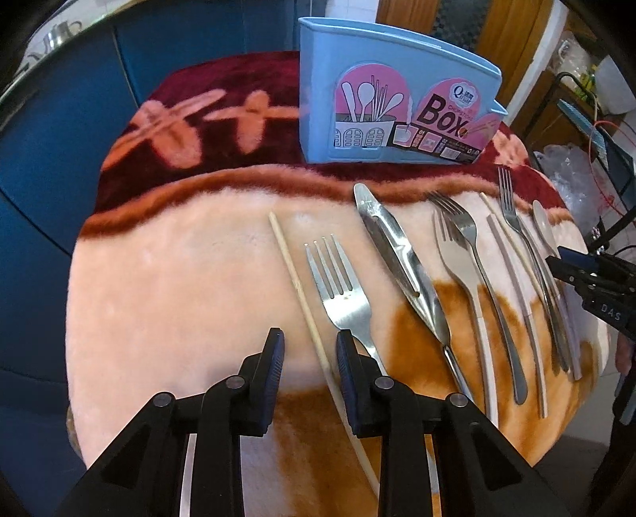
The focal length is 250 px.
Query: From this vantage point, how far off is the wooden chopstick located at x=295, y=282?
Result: around 13.5cm
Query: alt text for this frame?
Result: Cutlery and blue box on fuzzy blanket
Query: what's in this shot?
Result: Black gripper jaws reach over a fuzzy floral blanket with forks, chopsticks and other utensils laid out in front of a light blue plastic box.
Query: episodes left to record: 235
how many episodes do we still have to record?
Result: There are 235 episodes left to record.
